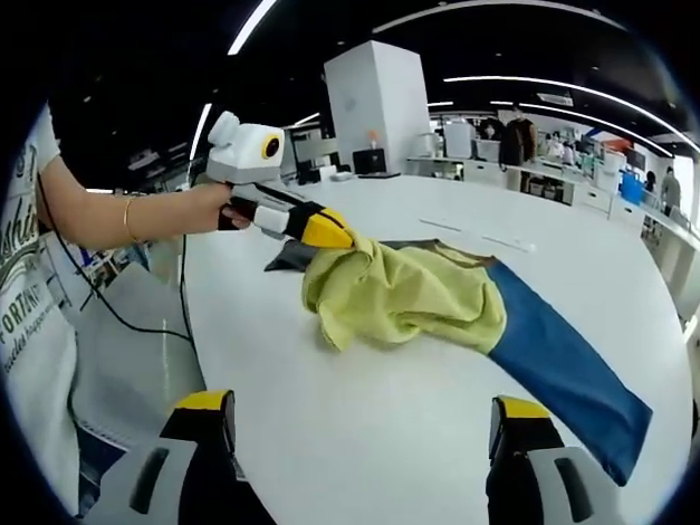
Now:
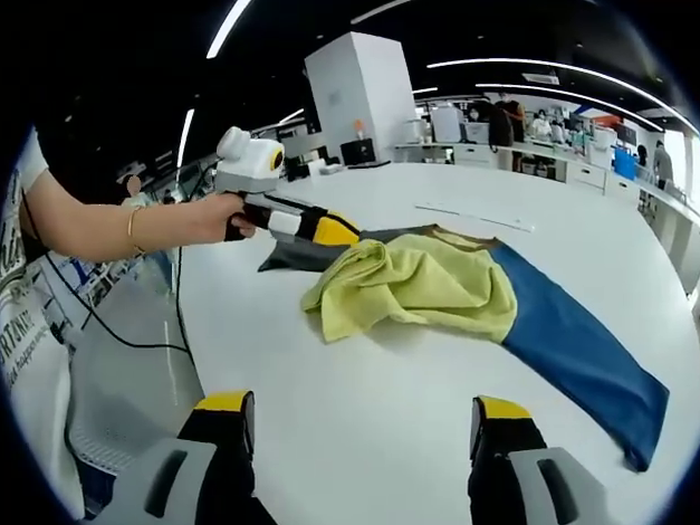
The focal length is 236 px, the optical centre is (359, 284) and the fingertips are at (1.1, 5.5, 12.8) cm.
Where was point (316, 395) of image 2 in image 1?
[308, 392]
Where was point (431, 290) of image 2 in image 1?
[425, 301]
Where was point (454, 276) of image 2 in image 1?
[450, 290]
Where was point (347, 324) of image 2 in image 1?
[342, 327]
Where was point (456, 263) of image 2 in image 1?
[452, 277]
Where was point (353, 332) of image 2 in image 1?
[347, 335]
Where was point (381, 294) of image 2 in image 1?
[374, 299]
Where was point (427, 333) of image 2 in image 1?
[417, 340]
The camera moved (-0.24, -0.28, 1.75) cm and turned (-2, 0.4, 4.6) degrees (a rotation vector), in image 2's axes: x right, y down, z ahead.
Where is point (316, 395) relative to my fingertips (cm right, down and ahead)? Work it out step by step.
Match in image 1: (308, 392)
Lens distortion: small
With the camera's turn undone = (308, 392) rotated by (2, -0.4, -4.6) degrees = (315, 386)
Disparity in y = 386 - 395 = -9 px, too small to triangulate
Depth by eye ≈ 20.8 cm
Right of the camera ≈ -4.1 cm
Down from the camera ≈ 10.8 cm
From the fingertips = (right, down, depth) - fingertips = (-4.1, 10.8, 20.8) - (1.1, 5.5, 12.8) = (-5.2, 5.3, 8.0) cm
Between the fingers? no
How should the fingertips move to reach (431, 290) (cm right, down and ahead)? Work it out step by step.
Match in image 1: (425, 301)
Lens distortion: small
With the camera's turn undone = (425, 301) rotated by (2, -0.4, -4.6) degrees = (424, 287)
Disparity in x = 424 - 431 = -7 px, too small to triangulate
Depth by eye ≈ 25.9 cm
Right of the camera ≈ 8.2 cm
Down from the camera ≈ 0.8 cm
From the fingertips = (right, down, depth) - fingertips = (8.2, 0.8, 25.9) - (1.1, 5.5, 12.8) = (7.1, -4.7, 13.1) cm
Between the fingers? no
